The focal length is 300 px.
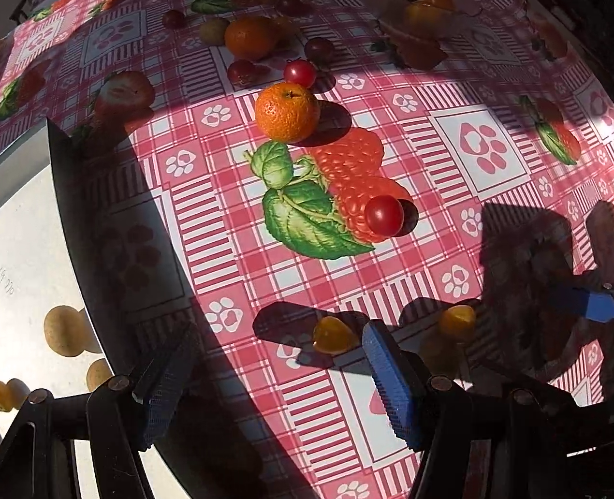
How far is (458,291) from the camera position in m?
0.158

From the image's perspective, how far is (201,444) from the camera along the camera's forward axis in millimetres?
127

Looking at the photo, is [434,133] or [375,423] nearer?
[375,423]

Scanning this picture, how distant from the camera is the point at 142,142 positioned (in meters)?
0.166

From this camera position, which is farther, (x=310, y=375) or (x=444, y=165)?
(x=444, y=165)

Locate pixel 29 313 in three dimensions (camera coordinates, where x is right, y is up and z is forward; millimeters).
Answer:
(-177, -43, 127)

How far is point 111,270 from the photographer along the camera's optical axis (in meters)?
0.145

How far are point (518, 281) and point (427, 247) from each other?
77mm

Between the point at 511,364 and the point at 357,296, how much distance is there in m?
0.118

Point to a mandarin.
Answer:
(287, 111)

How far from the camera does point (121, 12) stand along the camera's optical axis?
0.204m

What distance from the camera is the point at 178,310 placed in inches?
5.67

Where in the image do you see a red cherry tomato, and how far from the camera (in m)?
[384,213], 0.148 m

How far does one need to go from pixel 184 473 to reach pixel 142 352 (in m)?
0.069

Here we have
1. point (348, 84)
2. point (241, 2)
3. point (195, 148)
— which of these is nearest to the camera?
point (195, 148)

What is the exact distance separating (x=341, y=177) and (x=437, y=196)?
6.2cm

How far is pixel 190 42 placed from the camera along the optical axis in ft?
0.631

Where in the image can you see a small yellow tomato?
(333, 334)

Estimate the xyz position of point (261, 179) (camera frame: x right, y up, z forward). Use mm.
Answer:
(-25, 40, 164)

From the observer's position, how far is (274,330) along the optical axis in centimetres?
14.6
